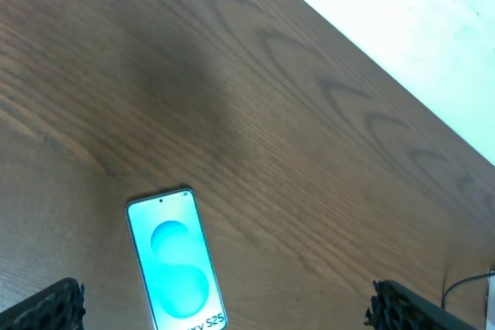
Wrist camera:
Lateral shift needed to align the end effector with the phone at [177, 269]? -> 0.047 m to the left, more or less.
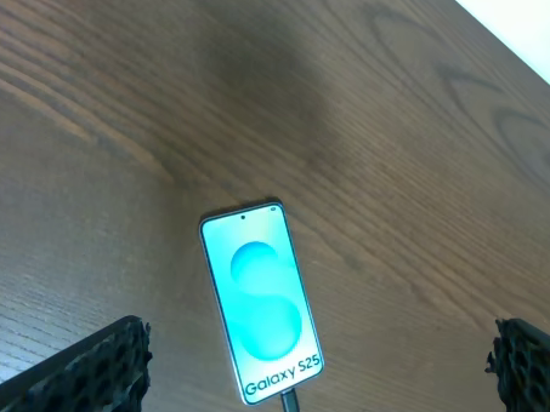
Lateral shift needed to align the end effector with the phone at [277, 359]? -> 0.033 m to the left, more or less.
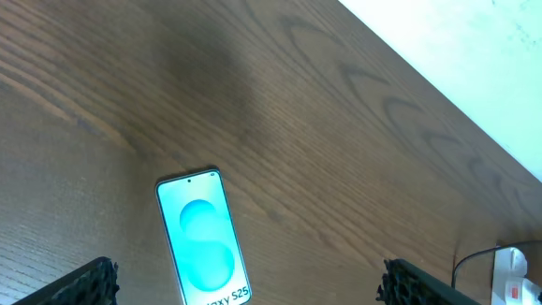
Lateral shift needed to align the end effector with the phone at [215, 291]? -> 0.033 m to the left, more or less.
